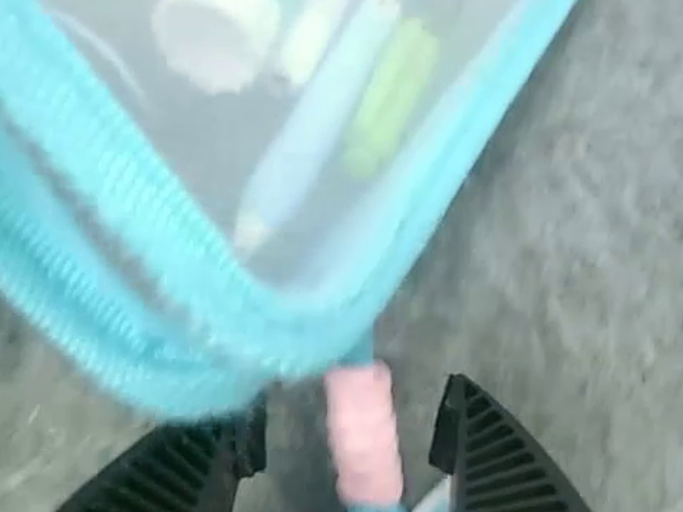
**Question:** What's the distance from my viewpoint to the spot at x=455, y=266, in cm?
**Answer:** 18.1

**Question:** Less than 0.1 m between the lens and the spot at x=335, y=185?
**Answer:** no

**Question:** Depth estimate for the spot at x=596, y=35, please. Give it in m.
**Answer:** 0.215

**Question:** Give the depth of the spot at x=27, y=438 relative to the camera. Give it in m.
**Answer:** 0.137

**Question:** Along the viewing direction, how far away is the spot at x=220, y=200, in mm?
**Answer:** 159

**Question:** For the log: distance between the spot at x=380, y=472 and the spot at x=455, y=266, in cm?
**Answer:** 6.2

